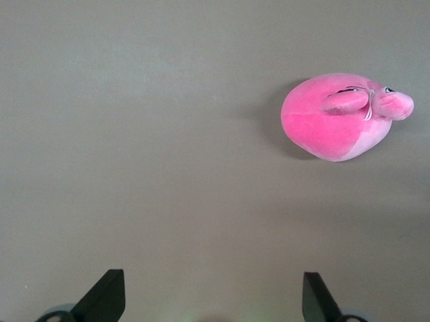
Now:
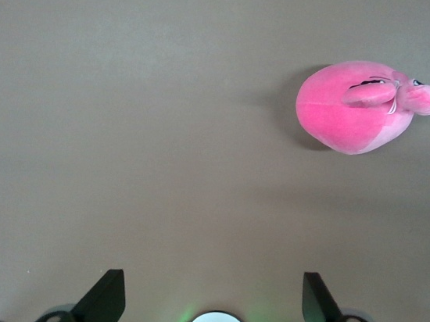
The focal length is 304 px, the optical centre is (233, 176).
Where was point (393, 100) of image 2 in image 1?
[368, 107]
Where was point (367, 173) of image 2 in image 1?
[354, 181]
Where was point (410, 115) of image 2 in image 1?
[387, 121]
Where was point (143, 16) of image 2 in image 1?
[136, 39]
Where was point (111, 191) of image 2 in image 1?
[107, 204]
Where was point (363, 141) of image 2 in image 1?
[344, 148]
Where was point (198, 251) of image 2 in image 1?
[193, 262]
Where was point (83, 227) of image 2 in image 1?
[80, 241]
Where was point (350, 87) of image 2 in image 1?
[327, 96]
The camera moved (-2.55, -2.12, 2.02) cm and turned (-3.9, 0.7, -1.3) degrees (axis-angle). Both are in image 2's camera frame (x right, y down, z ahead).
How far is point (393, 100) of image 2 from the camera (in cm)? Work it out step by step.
Match in image 1: (368, 107)
Lens distortion: small
Without the rotation = (368, 107) rotated by (3.9, -0.7, 1.3) degrees = (368, 88)
Disparity in x = 368 - 393 = -25 px
Pixels from centre = 368 - 233 = 135 px
Depth = (focal length * move right - pixels from centre * move ahead) / disparity = (304 * (-2.55) - 135 * 2.02) / (-25) = (-775.2 - 272.7) / (-25) = -1047.9 / (-25) = 41.9 cm
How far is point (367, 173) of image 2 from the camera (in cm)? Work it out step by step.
Match in image 1: (354, 181)
Lens distortion: small
Without the rotation = (354, 181) rotated by (3.9, -0.7, 1.3) degrees = (350, 163)
Disparity in x = 350 - 367 = -17 px
Pixels from centre = 350 - 233 = 117 px
Depth = (focal length * move right - pixels from centre * move ahead) / disparity = (304 * (-2.55) - 117 * 2.02) / (-17) = (-775.2 - 236.34) / (-17) = -1011.54 / (-17) = 59.5 cm
